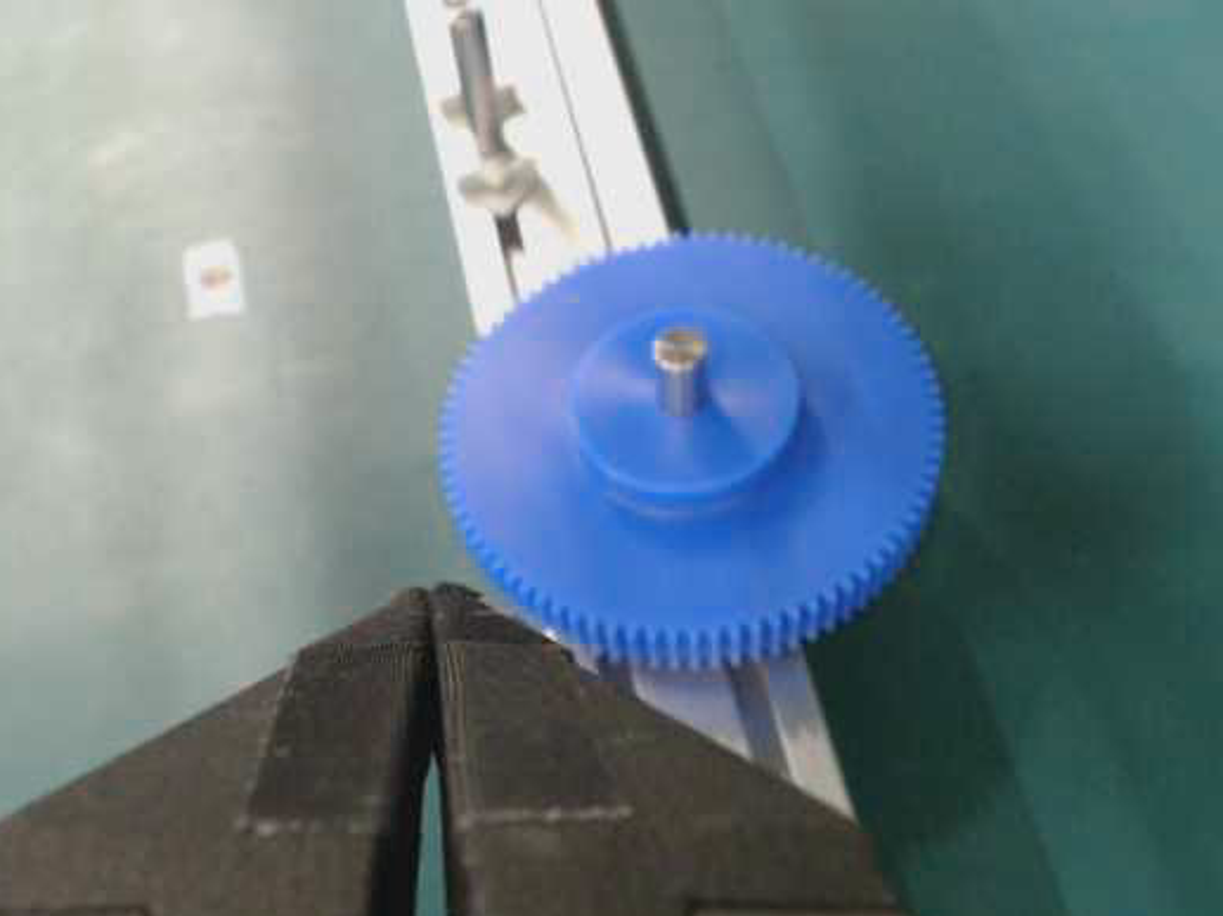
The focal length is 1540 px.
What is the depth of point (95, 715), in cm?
42.3
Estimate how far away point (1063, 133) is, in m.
0.463
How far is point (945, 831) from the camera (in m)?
0.366
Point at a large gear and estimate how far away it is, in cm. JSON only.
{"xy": [720, 531], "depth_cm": 35.7}
